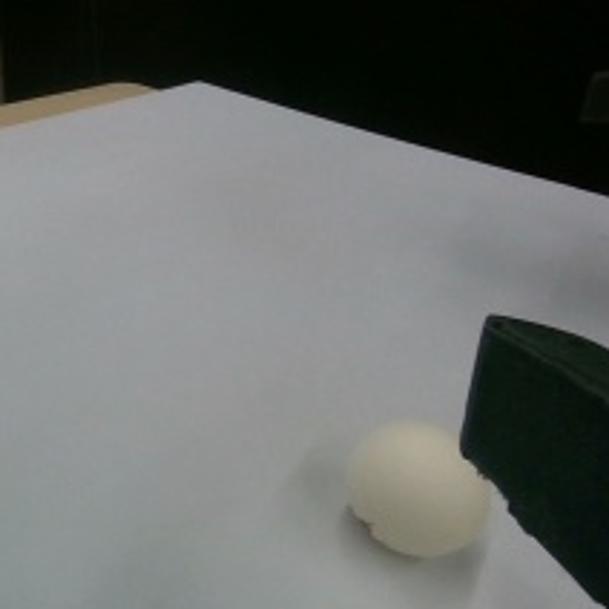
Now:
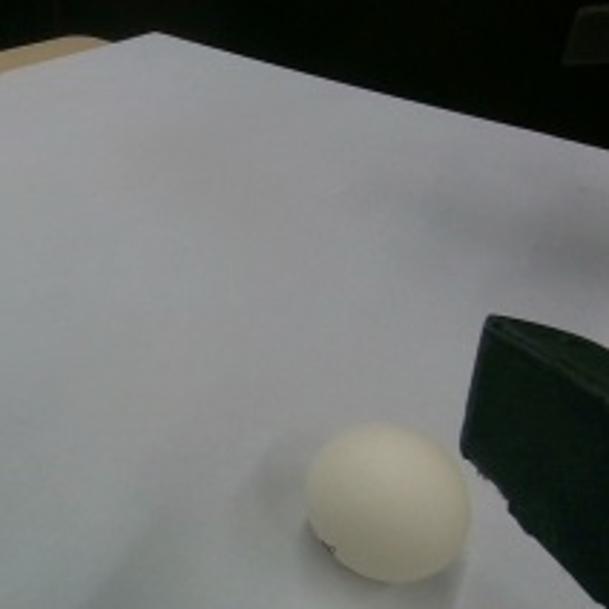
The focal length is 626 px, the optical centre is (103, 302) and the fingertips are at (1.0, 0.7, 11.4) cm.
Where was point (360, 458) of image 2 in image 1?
[395, 449]
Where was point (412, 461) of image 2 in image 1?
[439, 452]
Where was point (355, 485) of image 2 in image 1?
[391, 470]
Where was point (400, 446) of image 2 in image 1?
[430, 440]
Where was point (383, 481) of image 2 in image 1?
[415, 466]
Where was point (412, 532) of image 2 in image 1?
[440, 509]
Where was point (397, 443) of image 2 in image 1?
[427, 438]
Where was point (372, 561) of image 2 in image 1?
[405, 537]
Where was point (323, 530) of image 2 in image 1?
[362, 510]
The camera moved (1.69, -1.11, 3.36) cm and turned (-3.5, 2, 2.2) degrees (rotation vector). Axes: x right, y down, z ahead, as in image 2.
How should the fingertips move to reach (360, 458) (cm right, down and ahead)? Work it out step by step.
Same point in image 1: (395, 449)
Lens distortion: small
Without the rotation = (395, 449) rotated by (3.5, -2, -2.2) degrees = (370, 397)
Shift in y = 397 - 458 = -61 px
Pixels from centre = 397 - 302 = 95 px
Depth = (focal length * move down - pixels from centre * move ahead) / shift = (626 * (-1.11) - 95 * 3.36) / (-61) = (-694.86 - 319.2) / (-61) = -1014.06 / (-61) = 16.6 cm
Right of the camera = (x - centre x) * depth / focal length = (360 - 103) * 16.6 / 626 = 6.8 cm
Down from the camera = (y - centre y) * depth / focal length = (458 - 302) * 16.6 / 626 = 4.1 cm
From the fingertips = (right, down, depth) - fingertips = (6.8, 4.1, 16.6) - (1.0, 0.7, 11.4) = (5.8, 3.4, 5.2) cm
Between the fingers? no
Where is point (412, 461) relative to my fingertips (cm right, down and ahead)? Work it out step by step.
Same point in image 1: (439, 452)
Lens distortion: small
Without the rotation = (439, 452) rotated by (3.5, -2, -2.2) degrees = (412, 398)
Shift in y = 398 - 461 = -63 px
Pixels from centre = 398 - 302 = 96 px
Depth = (focal length * move down - pixels from centre * move ahead) / shift = (626 * (-1.11) - 96 * 3.36) / (-63) = (-694.86 - 322.56) / (-63) = -1017.42 / (-63) = 16.1 cm
Right of the camera = (x - centre x) * depth / focal length = (412 - 103) * 16.1 / 626 = 7.9 cm
Down from the camera = (y - centre y) * depth / focal length = (461 - 302) * 16.1 / 626 = 4.1 cm
From the fingertips = (right, down, depth) - fingertips = (7.9, 4.1, 16.1) - (1.0, 0.7, 11.4) = (6.9, 3.4, 4.7) cm
Between the fingers? no
